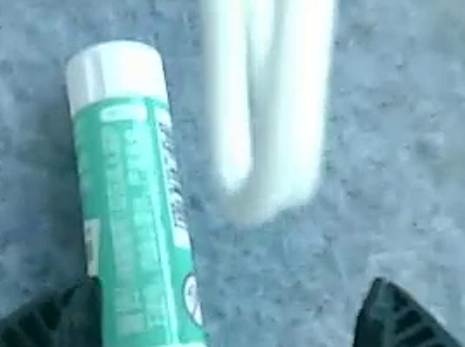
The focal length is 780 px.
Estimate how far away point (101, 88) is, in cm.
15.1
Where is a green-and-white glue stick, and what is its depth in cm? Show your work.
Position in the image: (140, 256)
Edges: (87, 270), (192, 259)
Size in pixels = √((192 − 87)² + (270 − 259)²) = 106 px
Physical size ≈ 1.9 cm
Distance from the camera = focal length × physical size ÷ size in pixels = 780 × 1.9 ÷ 106 = 14.0 cm
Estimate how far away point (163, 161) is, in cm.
14.7
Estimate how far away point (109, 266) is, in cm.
13.9
